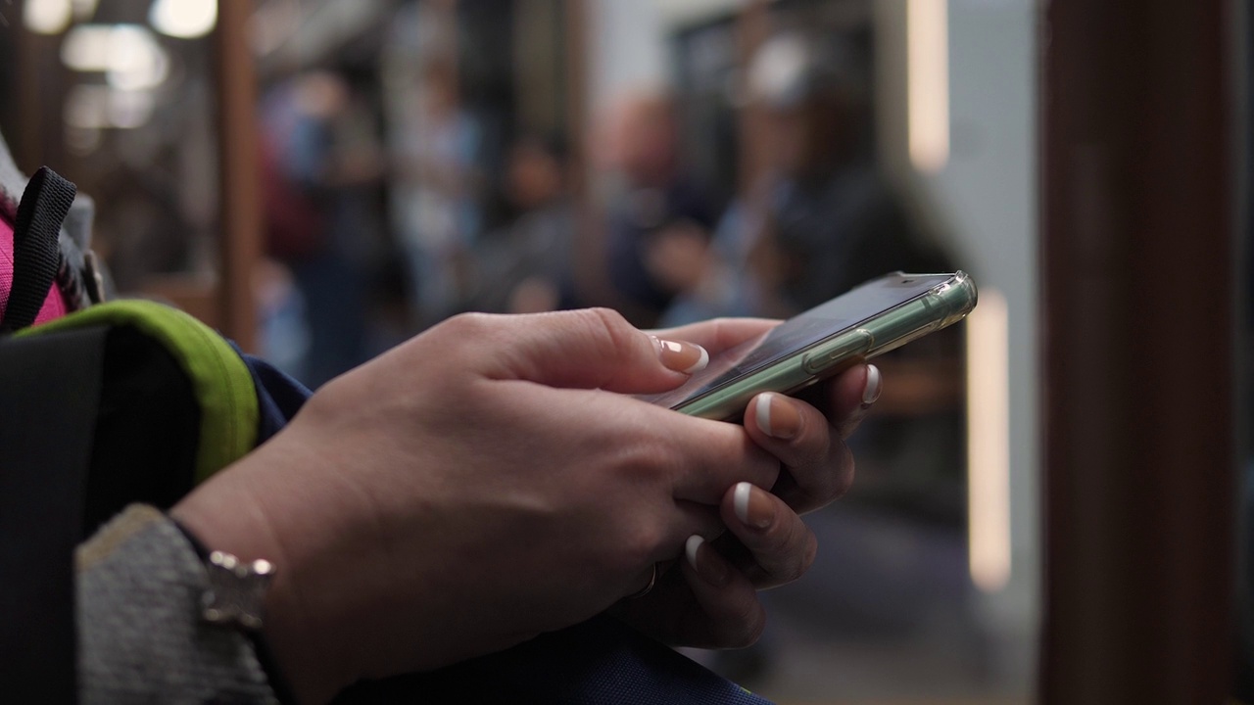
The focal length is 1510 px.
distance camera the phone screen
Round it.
0.50 m

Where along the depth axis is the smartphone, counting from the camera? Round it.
0.47 m

